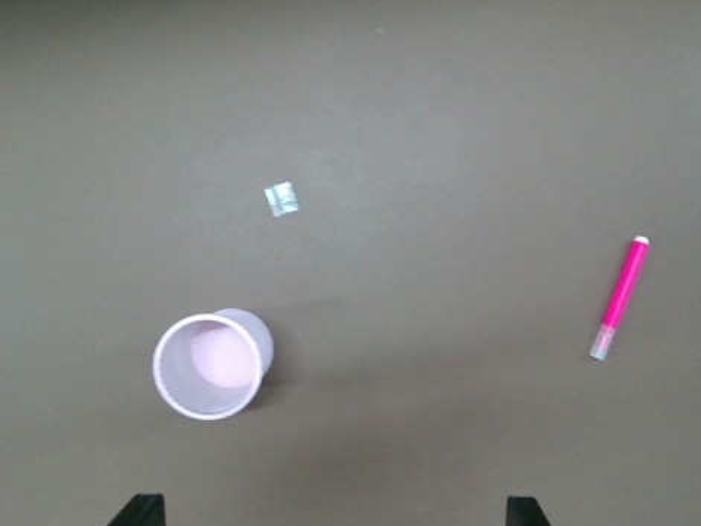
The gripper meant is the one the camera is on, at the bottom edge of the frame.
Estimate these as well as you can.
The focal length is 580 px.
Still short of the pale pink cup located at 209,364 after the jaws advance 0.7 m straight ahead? No.
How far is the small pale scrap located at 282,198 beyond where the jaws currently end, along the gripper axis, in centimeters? Looks like 41.0 cm.
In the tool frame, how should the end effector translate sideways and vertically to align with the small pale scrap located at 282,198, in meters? It's 0.080 m to the left and 0.116 m up in the gripper's frame.
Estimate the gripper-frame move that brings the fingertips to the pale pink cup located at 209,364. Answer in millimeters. Using the gripper's own axes, the move from the fingertips to the pale pink cup located at 209,364 is 152 mm to the left, 45 mm down and 398 mm forward.
